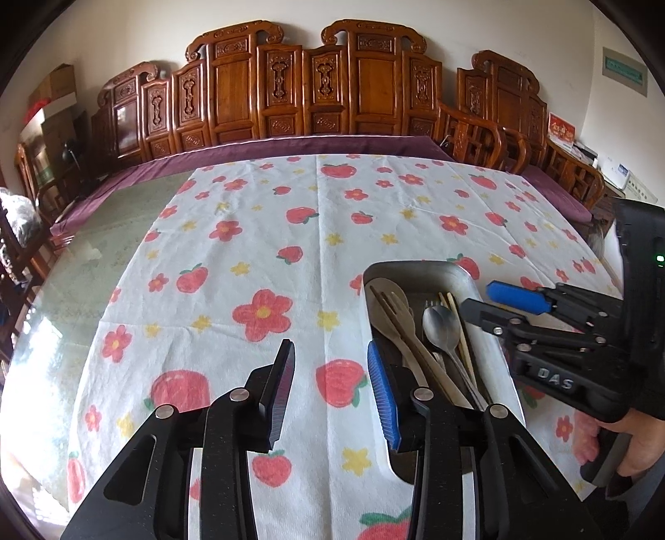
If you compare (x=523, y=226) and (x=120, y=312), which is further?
(x=523, y=226)

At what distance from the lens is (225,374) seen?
229 millimetres

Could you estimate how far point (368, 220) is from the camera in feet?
1.309

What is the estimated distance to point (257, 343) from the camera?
10.03 inches

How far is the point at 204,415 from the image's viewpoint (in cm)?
7.2

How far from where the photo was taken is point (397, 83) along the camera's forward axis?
936 millimetres

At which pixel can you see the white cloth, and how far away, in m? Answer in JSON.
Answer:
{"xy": [258, 249], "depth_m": 0.352}

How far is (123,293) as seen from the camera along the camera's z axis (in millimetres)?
293

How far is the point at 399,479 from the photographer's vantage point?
126 millimetres

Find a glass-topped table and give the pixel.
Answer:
(104, 233)

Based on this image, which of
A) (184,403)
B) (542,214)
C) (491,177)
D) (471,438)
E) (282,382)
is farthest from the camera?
(491,177)

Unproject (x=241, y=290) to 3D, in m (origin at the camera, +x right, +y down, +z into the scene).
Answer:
(-0.112, 0.010, 0.302)

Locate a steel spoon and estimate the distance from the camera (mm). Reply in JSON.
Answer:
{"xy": [439, 324], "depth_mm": 241}

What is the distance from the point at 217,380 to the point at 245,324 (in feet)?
0.234

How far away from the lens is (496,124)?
2.013 ft

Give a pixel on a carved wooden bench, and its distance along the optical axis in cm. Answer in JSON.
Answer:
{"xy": [312, 83], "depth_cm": 94.0}

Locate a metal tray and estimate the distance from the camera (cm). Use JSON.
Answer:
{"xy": [416, 266], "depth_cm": 26.3}

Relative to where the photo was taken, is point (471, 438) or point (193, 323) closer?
point (471, 438)

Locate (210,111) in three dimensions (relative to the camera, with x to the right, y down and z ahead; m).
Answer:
(-0.612, -0.864, 0.969)

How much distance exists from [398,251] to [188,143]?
130.2 centimetres

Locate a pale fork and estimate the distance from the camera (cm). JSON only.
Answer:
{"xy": [387, 301], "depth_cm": 25.7}

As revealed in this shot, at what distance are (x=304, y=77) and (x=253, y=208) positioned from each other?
3.203 feet

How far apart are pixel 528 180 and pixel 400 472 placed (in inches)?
48.52
